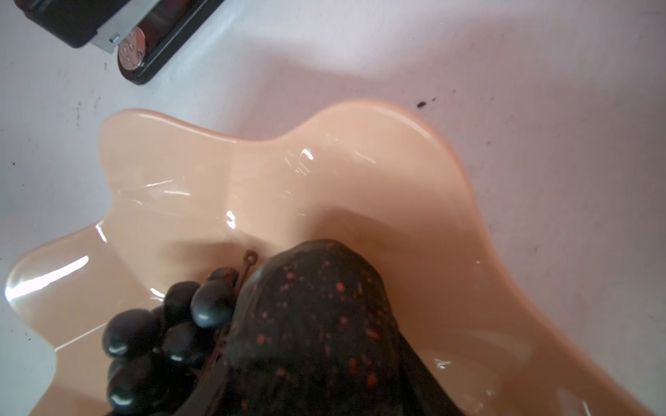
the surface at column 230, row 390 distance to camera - 6.1 centimeters.
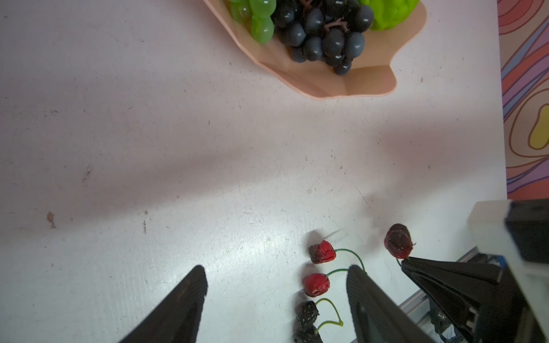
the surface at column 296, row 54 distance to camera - 18.1 centimeters.
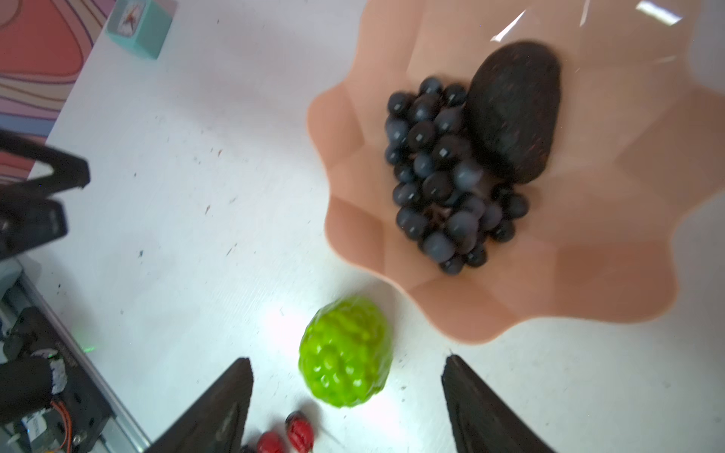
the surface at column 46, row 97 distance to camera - 41.8 centimeters.
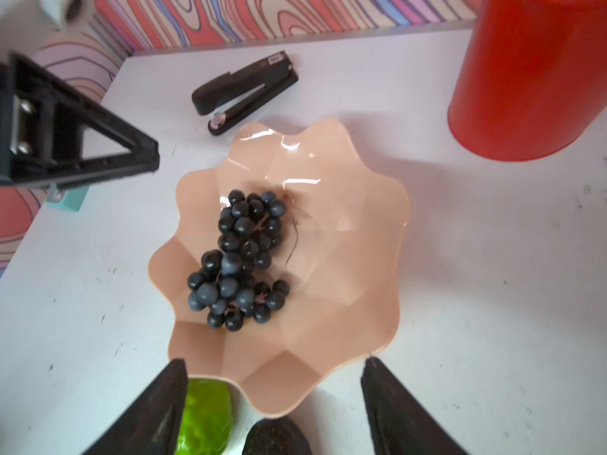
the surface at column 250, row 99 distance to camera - 37.2 centimeters.
